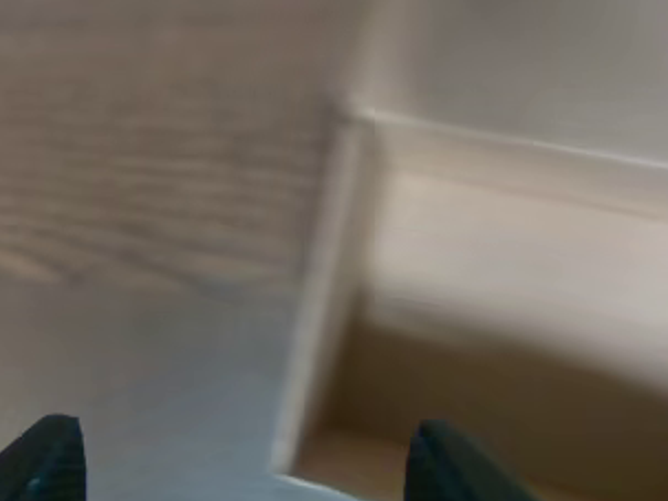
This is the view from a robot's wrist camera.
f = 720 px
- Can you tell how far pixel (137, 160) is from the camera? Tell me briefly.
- Approximately 38.1 cm.
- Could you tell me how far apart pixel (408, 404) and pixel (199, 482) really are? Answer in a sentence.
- It comes to 11.4 cm.
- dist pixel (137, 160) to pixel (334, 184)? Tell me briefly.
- Around 11.0 cm.
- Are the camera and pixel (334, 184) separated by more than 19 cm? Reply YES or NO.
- YES
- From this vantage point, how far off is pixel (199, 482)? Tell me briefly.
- Around 37.0 cm.
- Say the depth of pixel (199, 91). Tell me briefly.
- Somewhere near 37.7 cm.
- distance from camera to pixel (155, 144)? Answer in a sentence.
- It's 37.9 cm away.
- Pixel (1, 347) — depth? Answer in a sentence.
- I'd say 38.8 cm.
